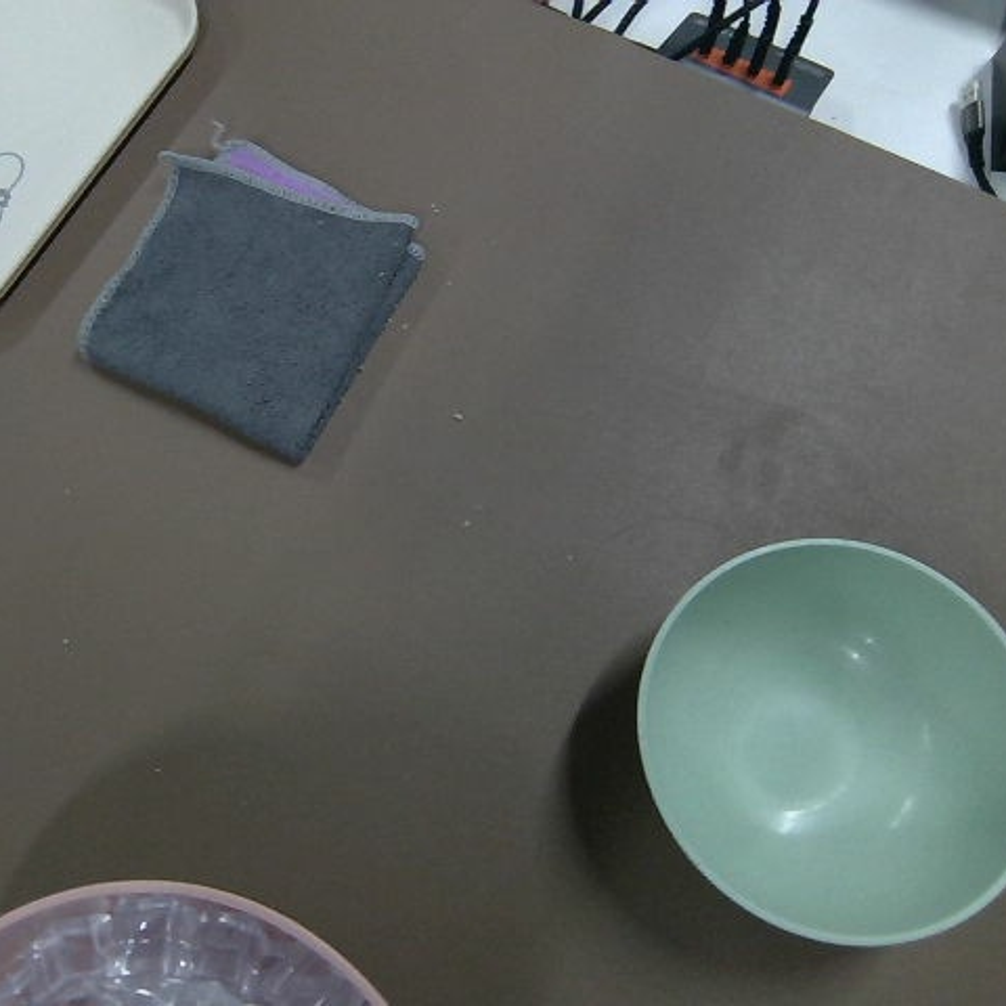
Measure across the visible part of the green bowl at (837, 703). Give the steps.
True span ≈ 13.4 cm
Edge pixels: (836, 541), (836, 942)
Span in the image = 942 - 541 = 401 px
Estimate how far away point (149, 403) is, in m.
0.449
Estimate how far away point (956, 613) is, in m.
0.340
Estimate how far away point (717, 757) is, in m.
0.371
